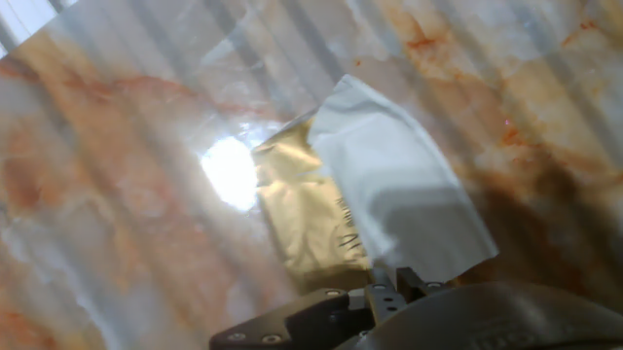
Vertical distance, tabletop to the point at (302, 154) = 5.0 cm
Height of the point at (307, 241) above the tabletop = 4.9 cm
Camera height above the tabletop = 31.5 cm
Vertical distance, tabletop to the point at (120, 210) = 0.0 cm
